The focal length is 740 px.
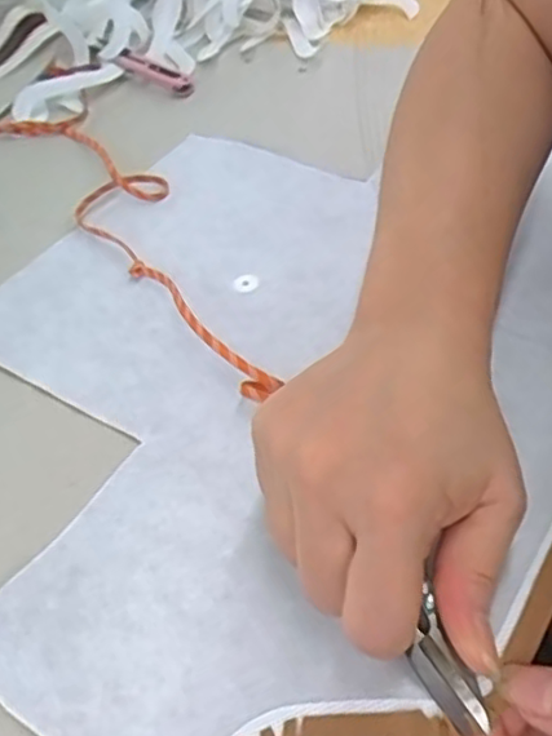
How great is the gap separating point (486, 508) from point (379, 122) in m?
0.348

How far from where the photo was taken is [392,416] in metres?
0.234

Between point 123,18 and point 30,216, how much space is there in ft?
0.692

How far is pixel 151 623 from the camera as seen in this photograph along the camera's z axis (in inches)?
10.67

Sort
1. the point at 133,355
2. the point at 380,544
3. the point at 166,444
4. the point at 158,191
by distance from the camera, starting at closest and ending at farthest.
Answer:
the point at 380,544
the point at 166,444
the point at 133,355
the point at 158,191

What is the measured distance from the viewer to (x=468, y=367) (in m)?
0.252

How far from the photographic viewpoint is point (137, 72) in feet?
1.739

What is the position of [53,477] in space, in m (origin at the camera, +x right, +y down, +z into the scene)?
(-0.095, 0.047, 0.321)

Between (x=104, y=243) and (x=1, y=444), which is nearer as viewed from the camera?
(x=1, y=444)

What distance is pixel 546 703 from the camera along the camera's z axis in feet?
0.703

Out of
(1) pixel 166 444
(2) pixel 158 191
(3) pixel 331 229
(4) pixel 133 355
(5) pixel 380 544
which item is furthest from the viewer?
(2) pixel 158 191

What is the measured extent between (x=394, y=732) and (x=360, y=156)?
15.13 inches

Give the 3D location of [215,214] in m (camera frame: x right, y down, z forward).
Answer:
(-0.034, -0.088, 0.422)

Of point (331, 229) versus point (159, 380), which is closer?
point (159, 380)

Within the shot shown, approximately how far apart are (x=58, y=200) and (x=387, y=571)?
32.1 cm

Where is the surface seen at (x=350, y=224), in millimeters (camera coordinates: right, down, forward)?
(41, -78, 396)

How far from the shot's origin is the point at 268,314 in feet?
1.194

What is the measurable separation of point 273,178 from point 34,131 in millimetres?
177

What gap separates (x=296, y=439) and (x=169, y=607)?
88 millimetres

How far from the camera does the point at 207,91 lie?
1.712 ft

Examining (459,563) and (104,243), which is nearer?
(459,563)

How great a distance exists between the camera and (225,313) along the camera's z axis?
369mm

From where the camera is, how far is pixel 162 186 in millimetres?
439
